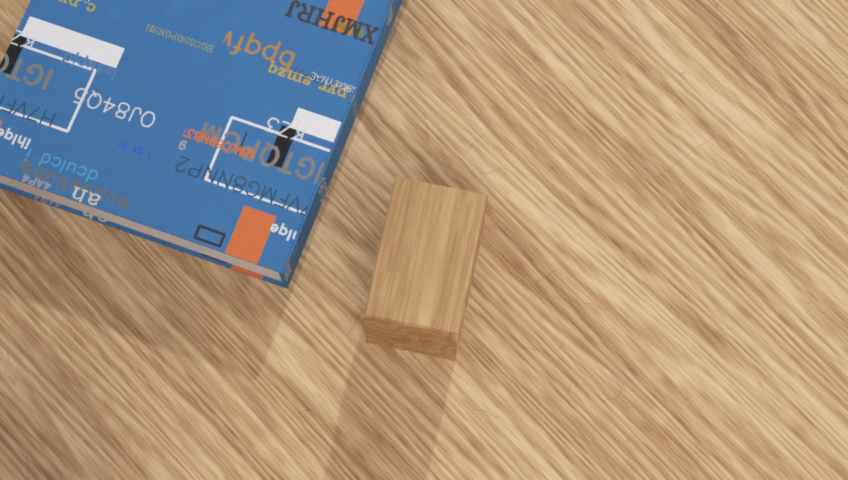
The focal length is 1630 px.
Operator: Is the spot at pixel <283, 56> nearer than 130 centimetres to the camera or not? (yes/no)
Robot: Yes.
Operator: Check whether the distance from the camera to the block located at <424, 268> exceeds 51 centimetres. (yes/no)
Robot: Yes.
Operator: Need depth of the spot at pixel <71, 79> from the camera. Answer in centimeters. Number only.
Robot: 70.2
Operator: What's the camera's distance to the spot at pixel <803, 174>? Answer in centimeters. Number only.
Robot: 71.7
